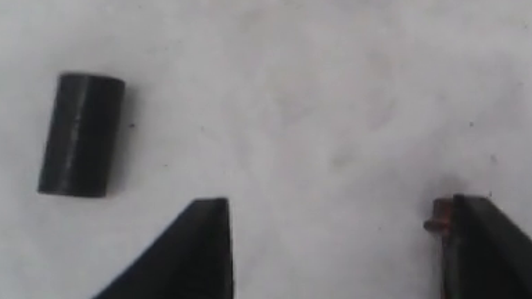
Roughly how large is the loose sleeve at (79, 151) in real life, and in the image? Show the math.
Actual size ≈ 3.3 cm
Edges: (71, 196), (95, 75)
Apparent size = √((95 − 71)² + (196 − 75)²) = 123 px
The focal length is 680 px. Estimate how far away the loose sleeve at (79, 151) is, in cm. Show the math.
Distance = focal length × actual size / apparent size = 680 × 3.3 / 123 = 18.2 cm
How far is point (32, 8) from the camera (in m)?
0.20
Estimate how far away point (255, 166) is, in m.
0.20
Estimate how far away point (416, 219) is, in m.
0.21
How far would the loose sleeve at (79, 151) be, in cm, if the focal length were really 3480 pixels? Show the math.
Distance = focal length × actual size / apparent size = 3480 × 3.3 / 123 = 93.4 cm
